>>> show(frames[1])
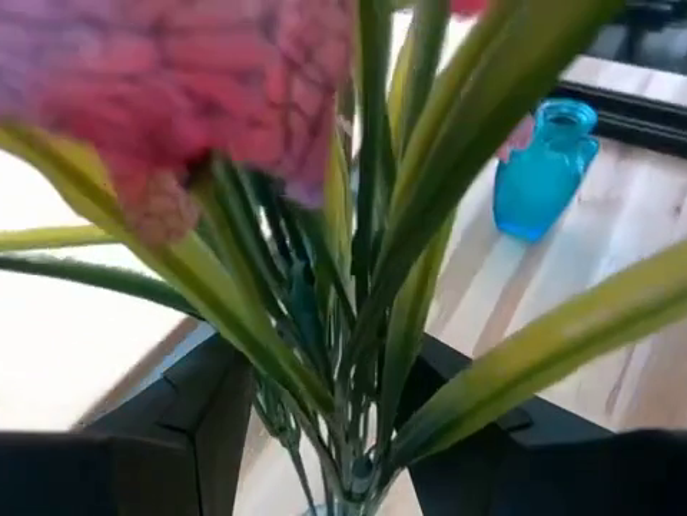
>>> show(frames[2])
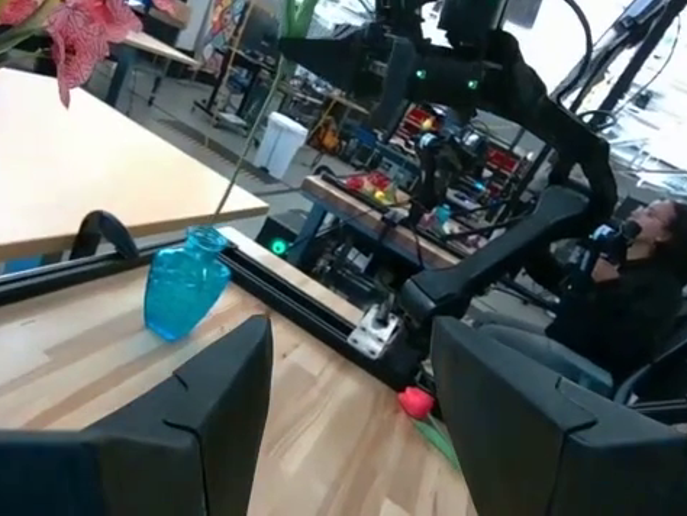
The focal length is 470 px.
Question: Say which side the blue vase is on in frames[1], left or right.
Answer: right

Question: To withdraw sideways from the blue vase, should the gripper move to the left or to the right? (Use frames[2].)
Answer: right

